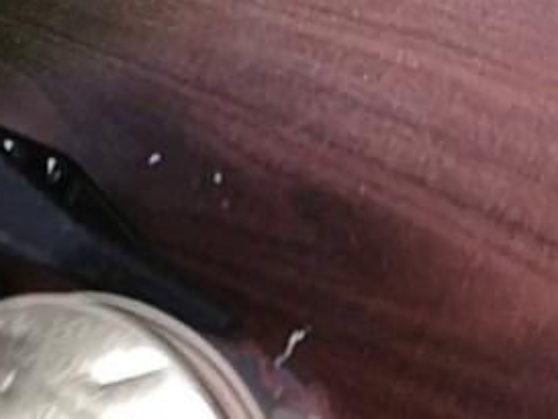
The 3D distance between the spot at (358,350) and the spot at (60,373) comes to 3.0 inches.
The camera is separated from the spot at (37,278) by 7.7 inches.
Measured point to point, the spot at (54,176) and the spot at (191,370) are 2.7 inches apart.
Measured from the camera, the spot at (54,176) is 5.9 inches away.
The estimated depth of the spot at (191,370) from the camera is 3.9 inches.
